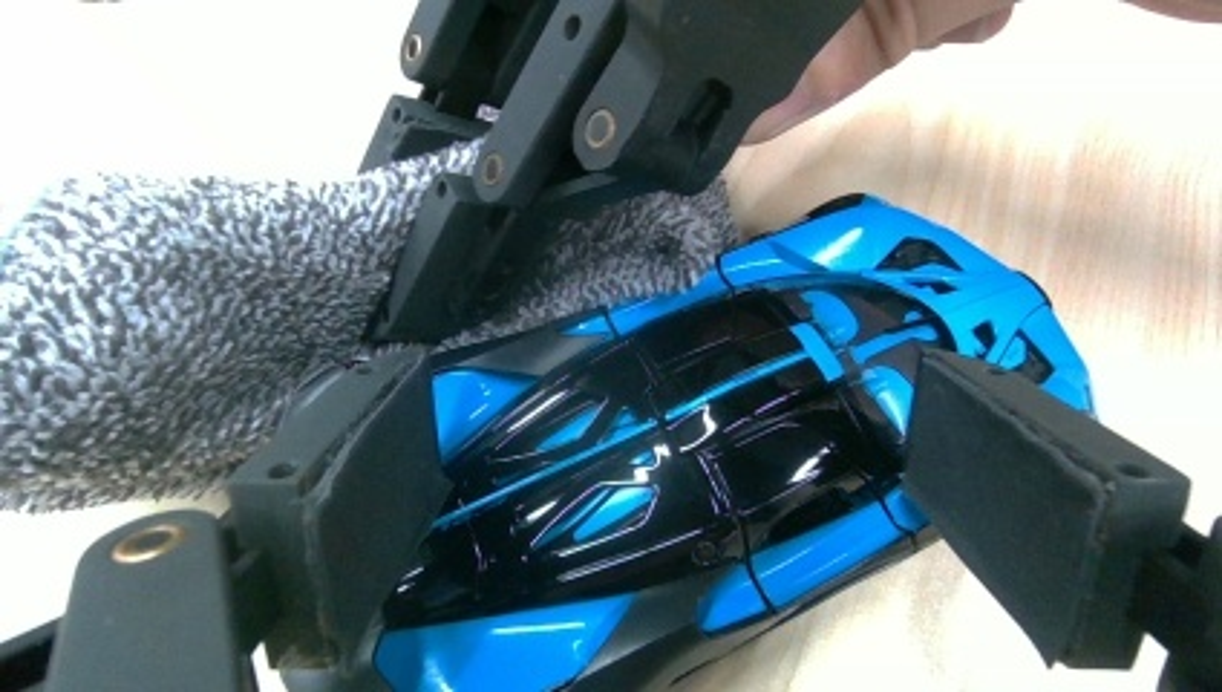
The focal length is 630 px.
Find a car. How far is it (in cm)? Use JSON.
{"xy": [672, 431], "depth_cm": 10.1}
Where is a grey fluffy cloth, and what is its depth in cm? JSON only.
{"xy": [191, 286], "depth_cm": 9.1}
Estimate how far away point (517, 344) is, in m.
0.112
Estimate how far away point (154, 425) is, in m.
0.095
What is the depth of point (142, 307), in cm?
8.8
